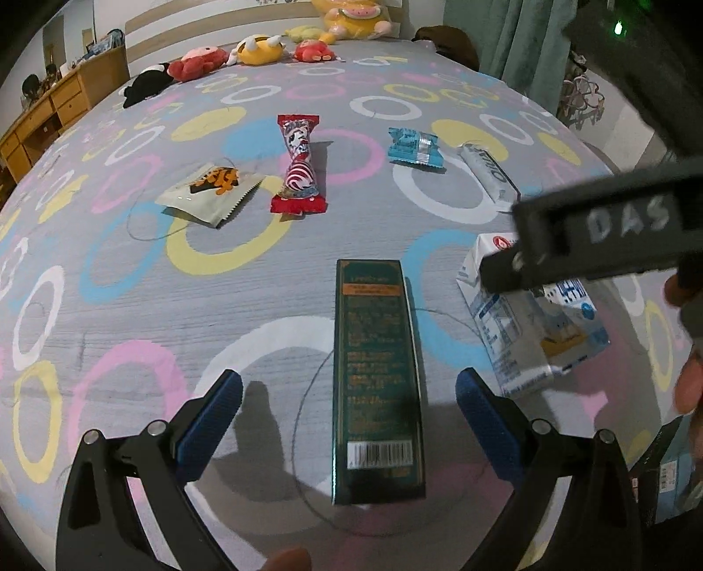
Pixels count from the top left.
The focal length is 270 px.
I'd like the distance from the camera to the ringed bedspread at (132, 308). Measure in metres. Just the number.
Answer: 0.134
how much deeper in the frame is the blue wrapper at (414, 147) than the dark green box at (377, 378)
Measure in metres. Just the number.
Answer: 0.112
In three-dimensional space, how far apart are the pale snack packet at (211, 193) and the blue wrapper at (414, 147), in metres? Just the number.
Answer: 0.180
